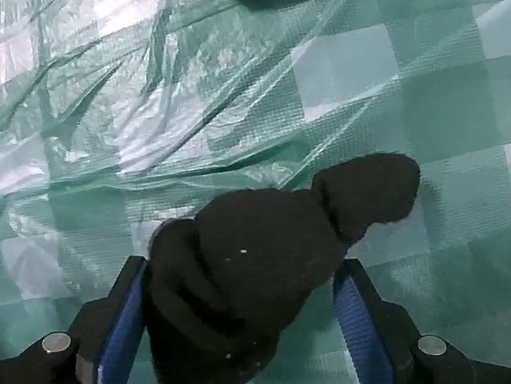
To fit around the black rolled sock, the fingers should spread 0.036 m.
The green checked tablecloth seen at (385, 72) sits 0.125 m from the camera.
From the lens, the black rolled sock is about 0.096 m away.
